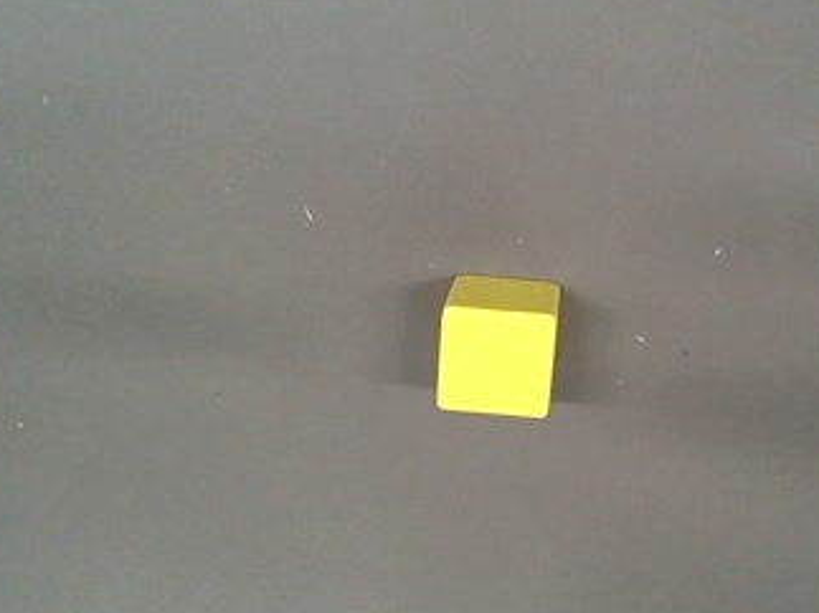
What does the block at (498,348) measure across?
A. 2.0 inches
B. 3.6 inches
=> A
